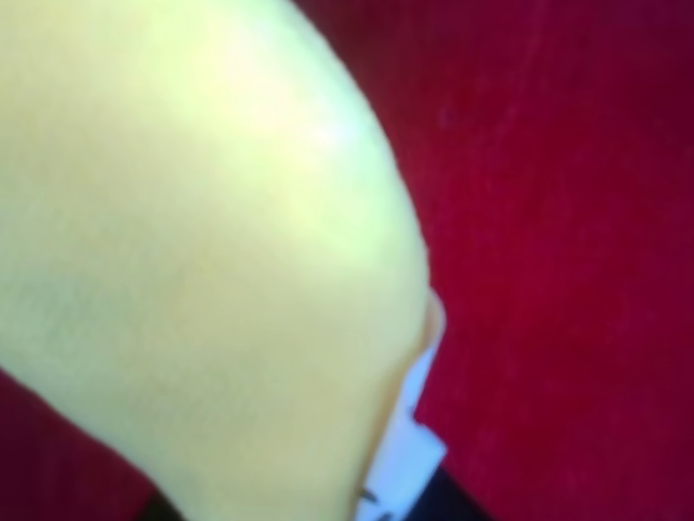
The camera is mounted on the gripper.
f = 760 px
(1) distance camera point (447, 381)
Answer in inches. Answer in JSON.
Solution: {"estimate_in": 7.8}
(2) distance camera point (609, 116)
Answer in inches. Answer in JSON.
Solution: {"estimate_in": 6.9}
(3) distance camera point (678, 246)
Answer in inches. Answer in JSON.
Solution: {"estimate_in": 7.4}
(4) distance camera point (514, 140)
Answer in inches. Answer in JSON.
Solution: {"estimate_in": 6.9}
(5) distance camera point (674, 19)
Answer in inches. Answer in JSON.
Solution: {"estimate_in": 6.7}
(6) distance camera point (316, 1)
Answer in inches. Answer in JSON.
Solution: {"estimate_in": 6.3}
